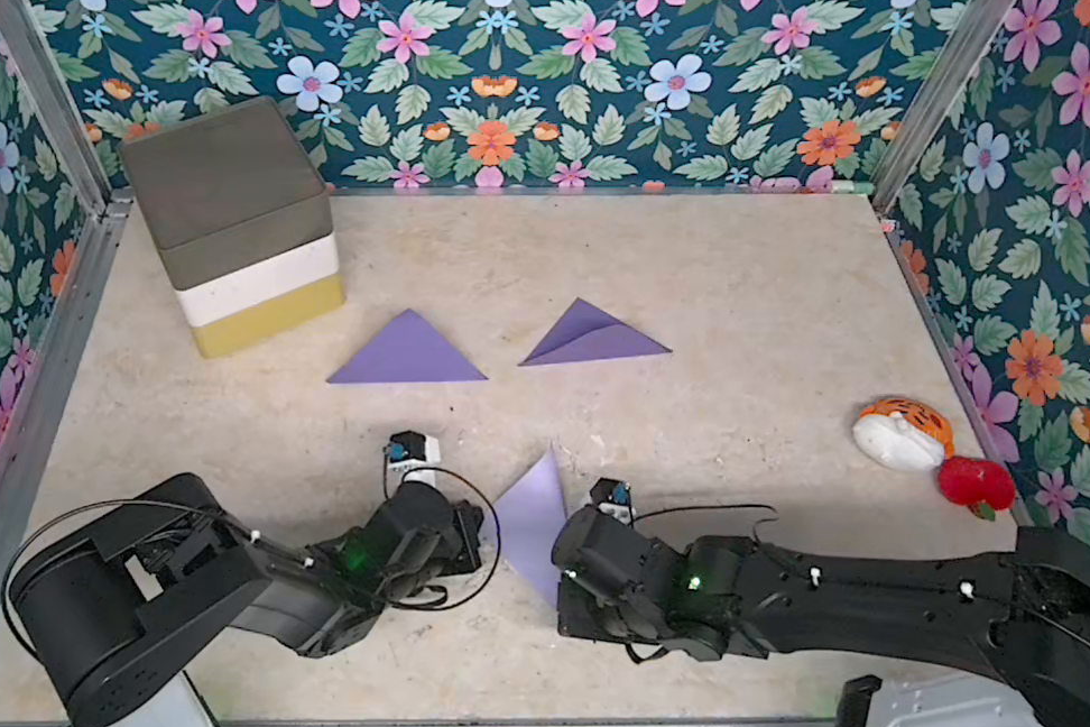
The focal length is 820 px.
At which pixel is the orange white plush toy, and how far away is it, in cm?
(898, 432), 90.8 cm
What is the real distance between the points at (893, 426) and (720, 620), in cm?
45.1
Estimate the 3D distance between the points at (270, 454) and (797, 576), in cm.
60.3
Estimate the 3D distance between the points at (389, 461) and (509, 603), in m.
0.20
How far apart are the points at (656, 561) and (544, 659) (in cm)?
23.4
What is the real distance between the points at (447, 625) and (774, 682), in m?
0.33
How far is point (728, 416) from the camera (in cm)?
99.8
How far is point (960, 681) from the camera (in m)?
0.58
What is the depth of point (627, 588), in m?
0.65
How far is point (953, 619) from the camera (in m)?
0.47
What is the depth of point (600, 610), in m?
0.74
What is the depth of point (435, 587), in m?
0.81
